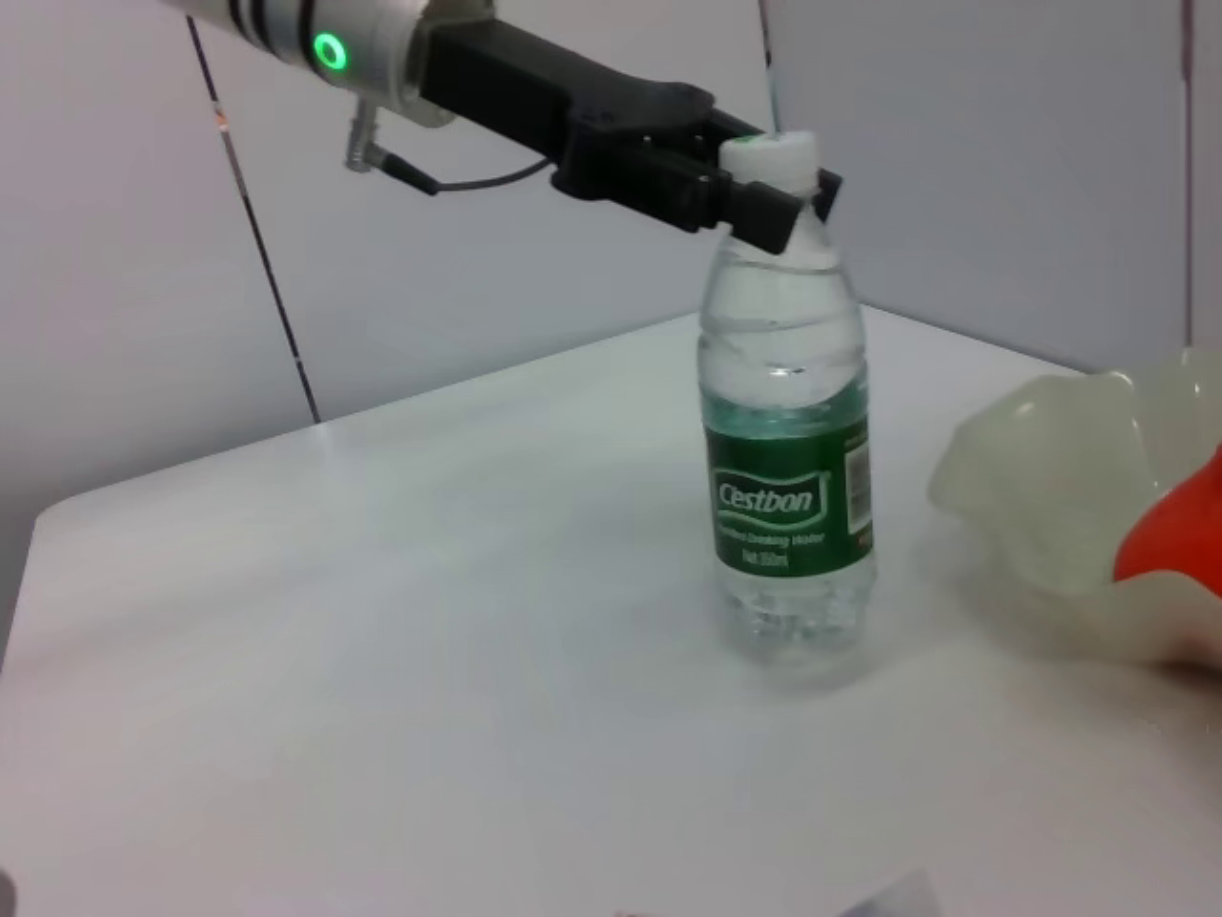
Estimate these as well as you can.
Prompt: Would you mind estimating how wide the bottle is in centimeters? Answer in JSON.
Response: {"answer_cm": 5.9}

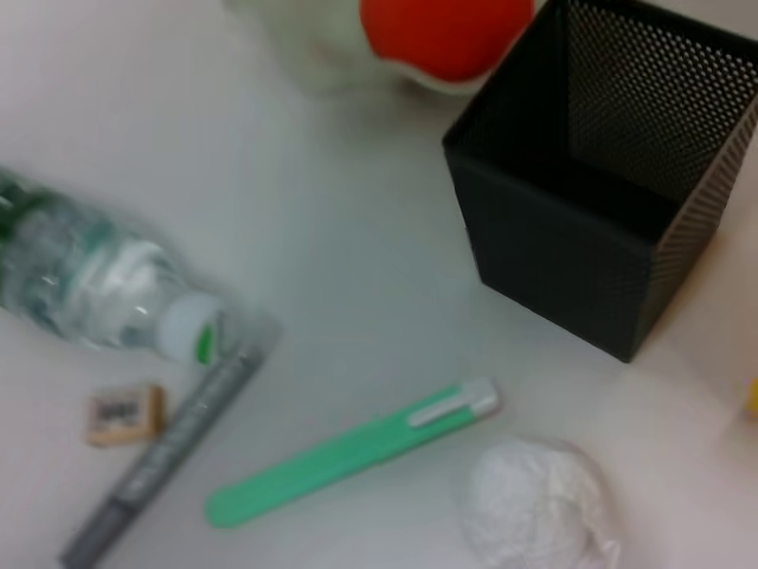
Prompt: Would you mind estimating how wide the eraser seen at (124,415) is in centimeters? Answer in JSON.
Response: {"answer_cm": 3.3}

